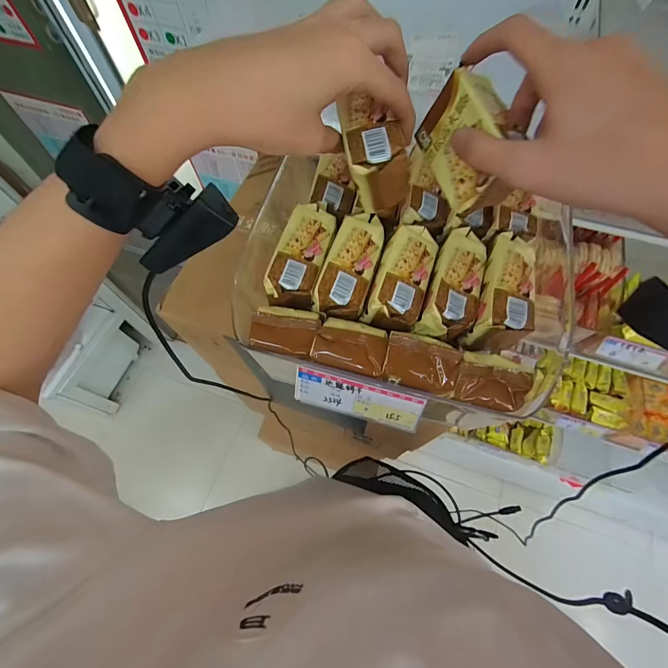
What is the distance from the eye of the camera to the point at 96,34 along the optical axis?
934 millimetres

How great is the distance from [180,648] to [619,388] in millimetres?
1060

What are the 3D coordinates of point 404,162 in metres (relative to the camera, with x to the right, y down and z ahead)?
(0.053, -0.127, 0.253)

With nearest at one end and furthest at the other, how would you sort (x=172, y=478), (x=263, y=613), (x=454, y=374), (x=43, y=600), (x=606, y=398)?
(x=43, y=600) < (x=263, y=613) < (x=454, y=374) < (x=606, y=398) < (x=172, y=478)

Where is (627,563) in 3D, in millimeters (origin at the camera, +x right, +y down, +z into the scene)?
(1202, 941, 1396)

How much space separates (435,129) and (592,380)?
88.8cm

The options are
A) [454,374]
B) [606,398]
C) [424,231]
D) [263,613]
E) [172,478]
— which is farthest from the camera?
[172,478]

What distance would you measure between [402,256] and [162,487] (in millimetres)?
1675

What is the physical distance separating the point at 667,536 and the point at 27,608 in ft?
6.111

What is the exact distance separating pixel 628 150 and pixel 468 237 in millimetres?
140

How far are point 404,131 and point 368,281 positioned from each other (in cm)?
11.5

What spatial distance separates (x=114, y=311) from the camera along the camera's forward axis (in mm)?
1448

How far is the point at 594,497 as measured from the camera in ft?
4.698

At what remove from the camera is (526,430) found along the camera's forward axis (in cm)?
109.6

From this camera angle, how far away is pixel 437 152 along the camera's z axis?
0.273 metres

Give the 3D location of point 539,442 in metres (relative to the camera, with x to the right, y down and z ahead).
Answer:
(0.640, 0.337, 1.058)

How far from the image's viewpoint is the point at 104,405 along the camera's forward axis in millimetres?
1581

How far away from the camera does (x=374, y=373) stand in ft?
0.885

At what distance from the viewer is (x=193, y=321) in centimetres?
47.2

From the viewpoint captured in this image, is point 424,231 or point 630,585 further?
point 630,585

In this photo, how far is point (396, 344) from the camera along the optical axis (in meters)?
0.269

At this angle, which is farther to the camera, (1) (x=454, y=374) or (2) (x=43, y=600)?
(1) (x=454, y=374)
